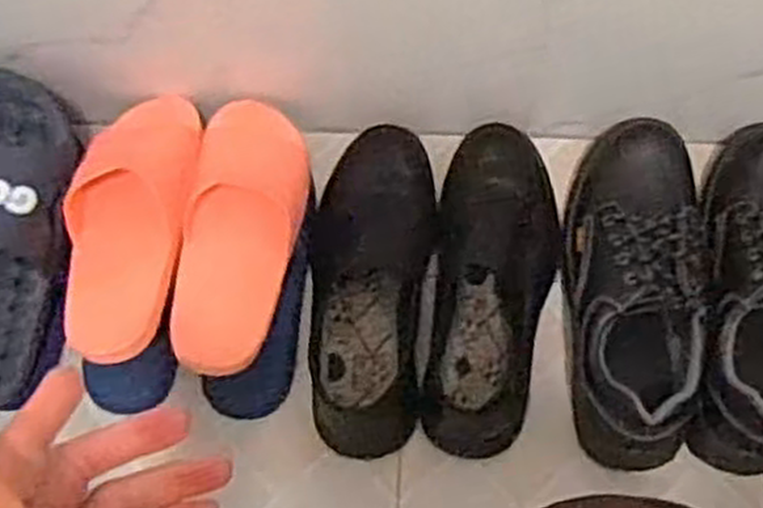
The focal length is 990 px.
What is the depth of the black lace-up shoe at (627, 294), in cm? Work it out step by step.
Edges: (633, 118), (633, 472)
True span parallel to the image plane ≈ 29.3 cm
Apparent span = 472 - 118 = 354 px
Depth = focal length * true span / apparent span = 990 * 29.3 / 354 = 81.9 cm
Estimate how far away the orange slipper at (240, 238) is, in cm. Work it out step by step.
Edges: (268, 103), (214, 378)
True span parallel to the image plane ≈ 22.7 cm
Apparent span = sqrt((268 - 214)^2 + (378 - 103)^2) = 280 px
Depth = focal length * true span / apparent span = 990 * 22.7 / 280 = 80.3 cm
